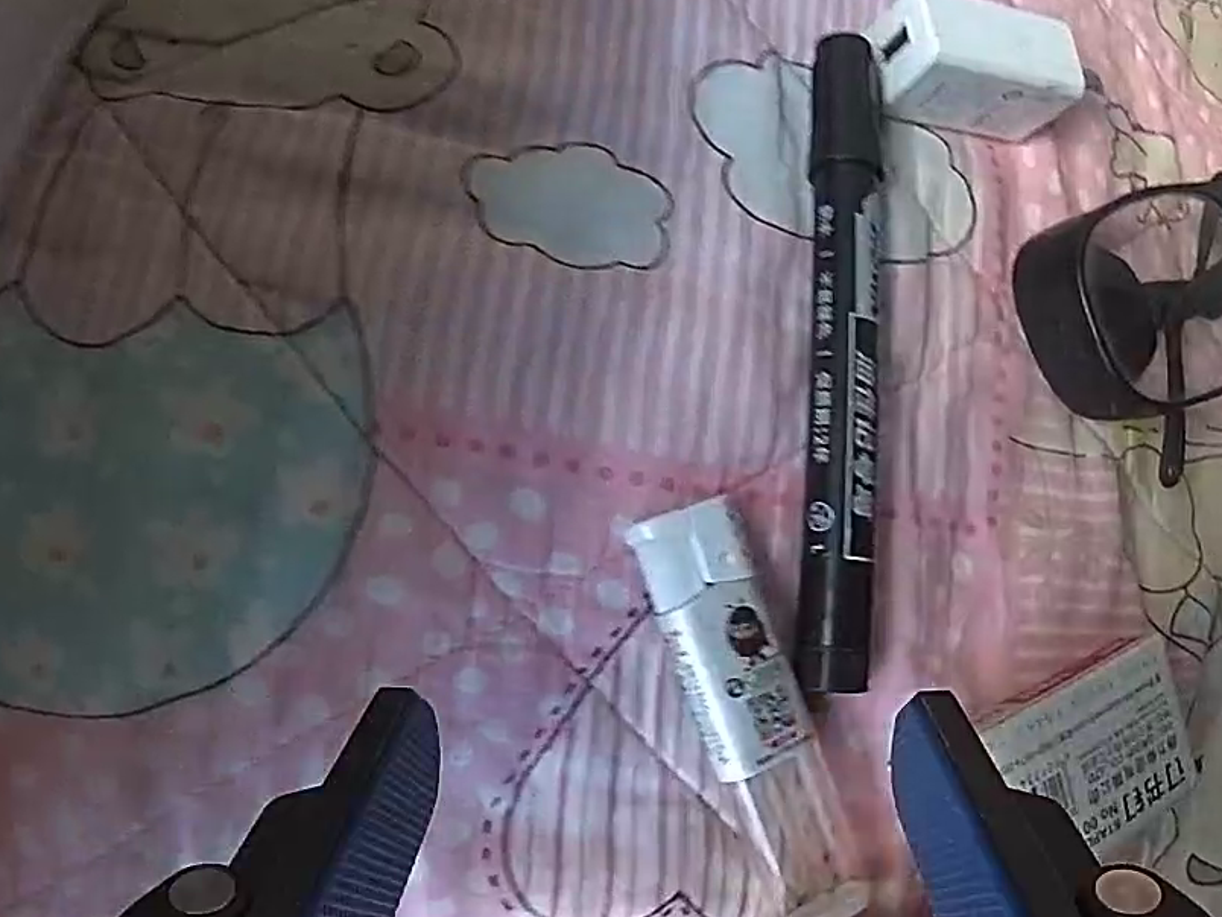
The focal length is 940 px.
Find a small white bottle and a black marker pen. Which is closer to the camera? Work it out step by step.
Small white bottle: at (743, 698), depth: about 15.6 cm
Black marker pen: at (845, 116), depth: about 18.1 cm
Comparison: 15.6 < 18.1
Closer: small white bottle
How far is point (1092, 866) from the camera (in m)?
0.082
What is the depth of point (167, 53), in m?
0.149
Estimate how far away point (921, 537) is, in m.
0.180
